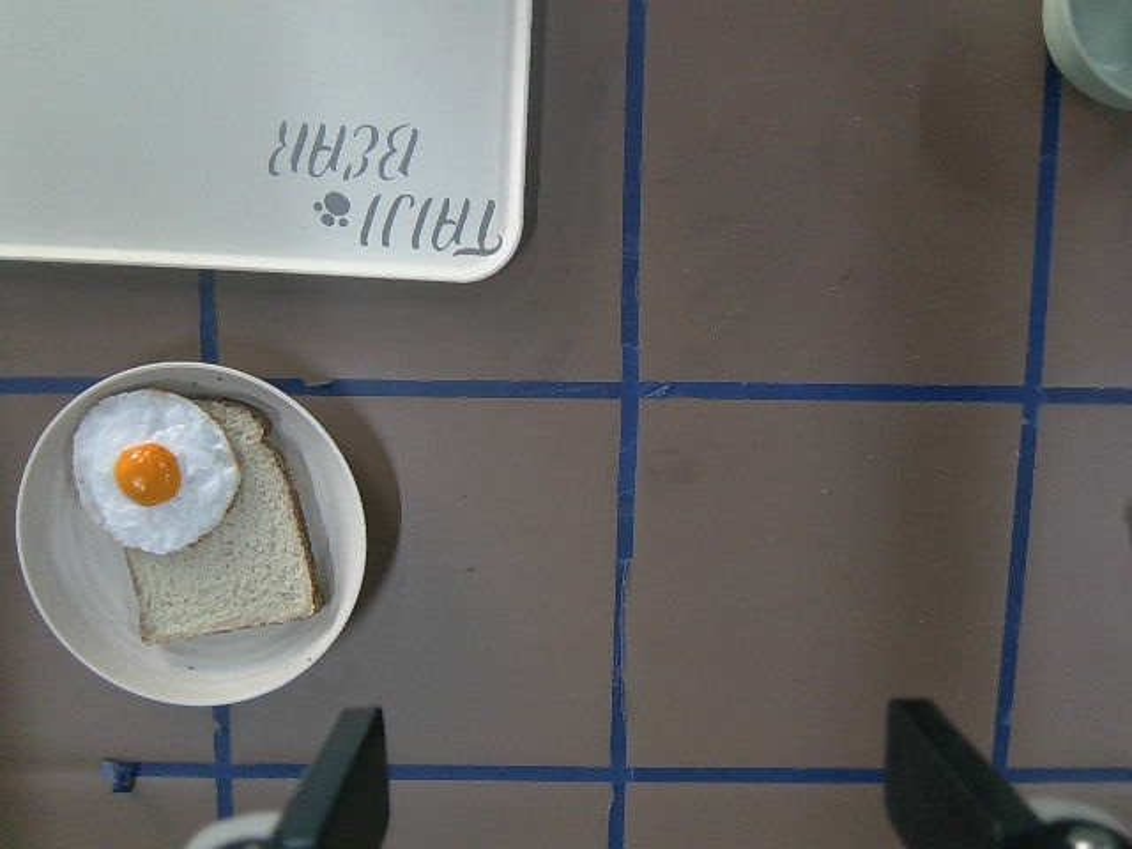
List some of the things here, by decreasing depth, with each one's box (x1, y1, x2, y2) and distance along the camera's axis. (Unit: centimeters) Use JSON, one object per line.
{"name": "white plate", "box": [16, 363, 366, 706], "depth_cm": 47.5}
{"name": "bread slice", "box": [126, 400, 324, 644], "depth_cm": 46.9}
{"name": "white rectangular tray", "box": [0, 0, 532, 281], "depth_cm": 46.0}
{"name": "fried egg", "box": [73, 389, 241, 554], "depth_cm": 44.8}

